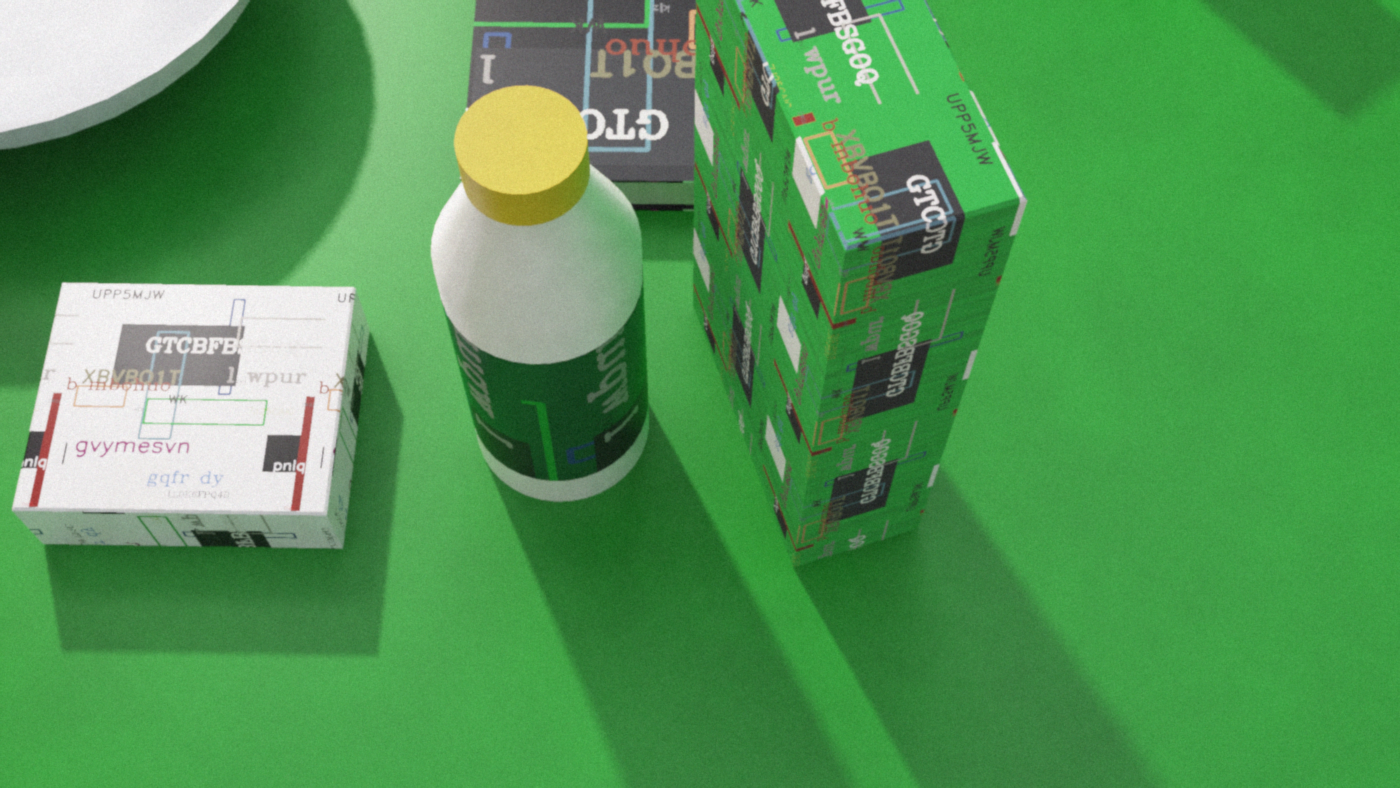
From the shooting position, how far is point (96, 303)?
1.595 feet

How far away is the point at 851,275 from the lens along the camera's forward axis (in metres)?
0.33

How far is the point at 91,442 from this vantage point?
0.47 meters

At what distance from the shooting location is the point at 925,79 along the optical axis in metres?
0.34

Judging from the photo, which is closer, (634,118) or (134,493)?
(134,493)

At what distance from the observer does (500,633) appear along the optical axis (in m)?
0.47

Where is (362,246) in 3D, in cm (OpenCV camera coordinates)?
(-10.9, -4.8, 52.7)

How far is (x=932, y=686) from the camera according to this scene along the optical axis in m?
0.46

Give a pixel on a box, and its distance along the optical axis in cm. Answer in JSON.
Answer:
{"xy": [843, 251], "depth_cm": 32.5}

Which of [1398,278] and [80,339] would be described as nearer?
[80,339]

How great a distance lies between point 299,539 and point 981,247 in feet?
0.76

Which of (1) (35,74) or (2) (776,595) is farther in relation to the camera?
(1) (35,74)

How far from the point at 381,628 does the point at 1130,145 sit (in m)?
0.29

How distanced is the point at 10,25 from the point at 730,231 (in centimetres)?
29.2

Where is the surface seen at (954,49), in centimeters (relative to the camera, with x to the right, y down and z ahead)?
(8.8, -11.9, 56.6)

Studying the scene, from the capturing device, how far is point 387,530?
48.2cm

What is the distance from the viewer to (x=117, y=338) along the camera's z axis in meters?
0.48

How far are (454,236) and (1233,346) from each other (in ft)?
0.84
